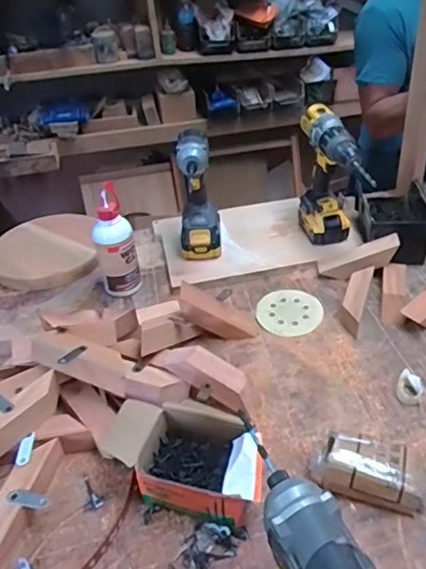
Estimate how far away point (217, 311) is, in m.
0.873
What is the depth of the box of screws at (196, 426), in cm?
67.8
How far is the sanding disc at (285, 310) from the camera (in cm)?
94.9
